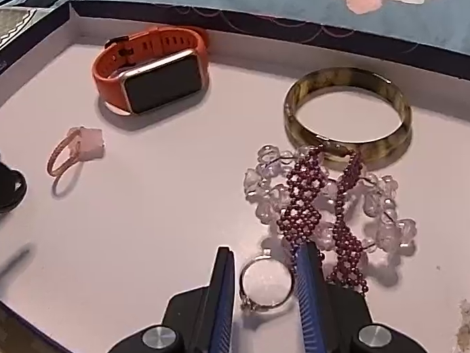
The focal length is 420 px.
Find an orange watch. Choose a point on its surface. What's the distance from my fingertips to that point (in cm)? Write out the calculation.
Where the fingertips would meet: at (266, 272), depth: about 12.9 cm
Orange watch: at (142, 71), depth: about 19.9 cm
Ahead = object depth - fingertip depth = 19.9 - 12.9 = 7.0 cm
Right of the fingertips: about -6.1 cm
Down from the fingertips: about -7.9 cm
Straight-line distance = sqrt(ahead^2 + right^2 + down^2) = sqrt(7.0^2 + (-6.1)^2 + (-7.9)^2) = 12.2 cm
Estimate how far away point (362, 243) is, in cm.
14.9
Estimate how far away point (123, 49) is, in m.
0.24
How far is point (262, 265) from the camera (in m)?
0.15
